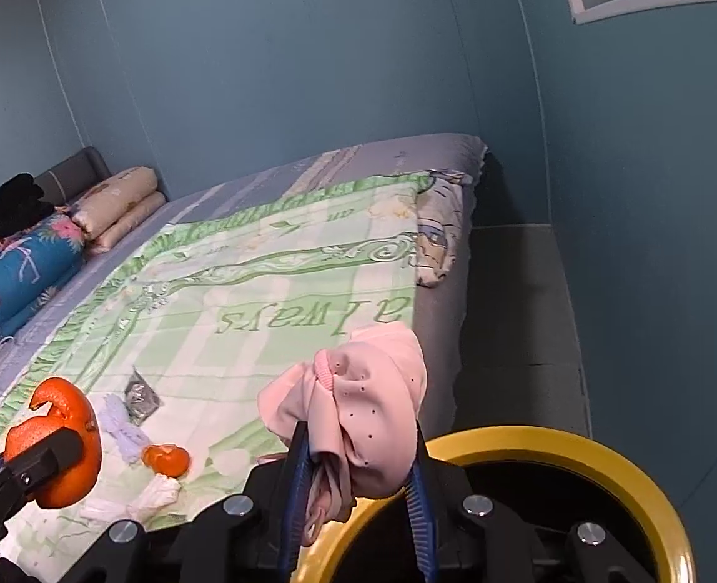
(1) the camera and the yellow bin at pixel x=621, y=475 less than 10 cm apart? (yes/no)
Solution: no
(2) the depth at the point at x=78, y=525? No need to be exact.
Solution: That's 34 cm.
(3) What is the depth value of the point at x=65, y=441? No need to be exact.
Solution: About 14 cm from the camera.
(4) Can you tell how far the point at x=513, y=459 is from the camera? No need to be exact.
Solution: Looks like 25 cm.
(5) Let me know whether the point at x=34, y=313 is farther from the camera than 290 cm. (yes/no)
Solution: no
